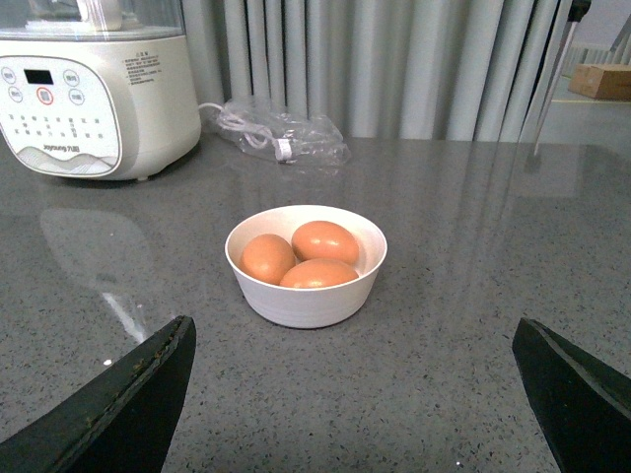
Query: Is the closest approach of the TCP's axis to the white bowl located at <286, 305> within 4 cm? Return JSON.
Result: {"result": false}
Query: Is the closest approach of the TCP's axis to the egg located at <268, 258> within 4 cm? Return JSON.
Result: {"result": false}
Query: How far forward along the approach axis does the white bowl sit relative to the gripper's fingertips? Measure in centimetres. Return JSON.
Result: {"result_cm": 12.5}
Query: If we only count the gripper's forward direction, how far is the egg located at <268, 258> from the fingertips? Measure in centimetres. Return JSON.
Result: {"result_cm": 16.3}
